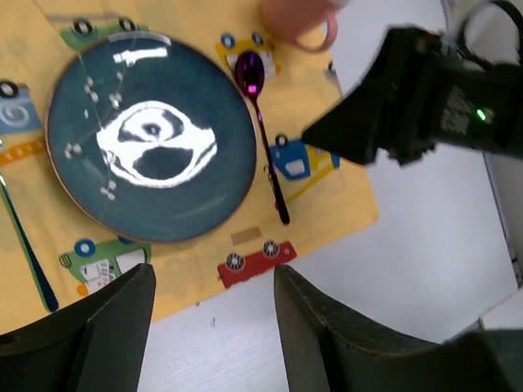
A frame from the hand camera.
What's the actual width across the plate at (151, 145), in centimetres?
20.9cm
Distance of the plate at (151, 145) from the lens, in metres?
0.381m
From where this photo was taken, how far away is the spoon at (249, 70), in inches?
16.8in
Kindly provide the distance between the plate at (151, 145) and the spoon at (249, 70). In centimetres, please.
15.0cm
